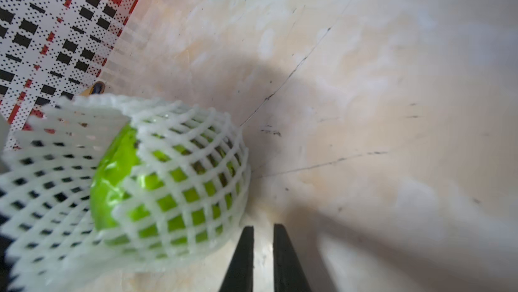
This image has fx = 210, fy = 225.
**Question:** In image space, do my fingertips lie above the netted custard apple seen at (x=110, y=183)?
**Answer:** no

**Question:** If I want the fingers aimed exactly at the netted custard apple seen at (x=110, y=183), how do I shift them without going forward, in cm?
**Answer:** 6.1 cm to the left; 2.7 cm up

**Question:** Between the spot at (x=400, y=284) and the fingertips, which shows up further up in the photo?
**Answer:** the fingertips

